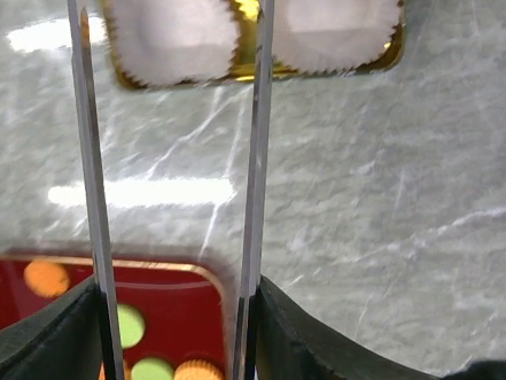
Starting from the middle of the photo, should the arm slide left or right to touch the red tray at pixel <177, 296>?
A: right
B: left
B
If the red tray at pixel <177, 296> were dragged vertically to the bottom of the photo, would the bottom-left quarter contain it?
A: no
B: yes
B
